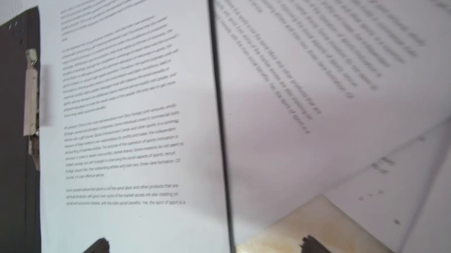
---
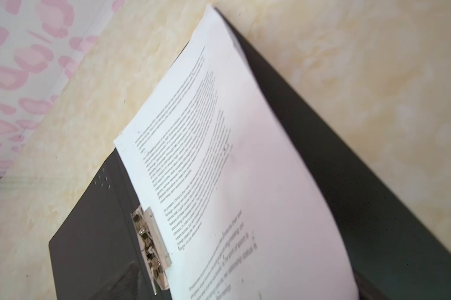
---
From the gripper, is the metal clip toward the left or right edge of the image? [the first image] Left
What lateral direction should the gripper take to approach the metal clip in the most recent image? Left
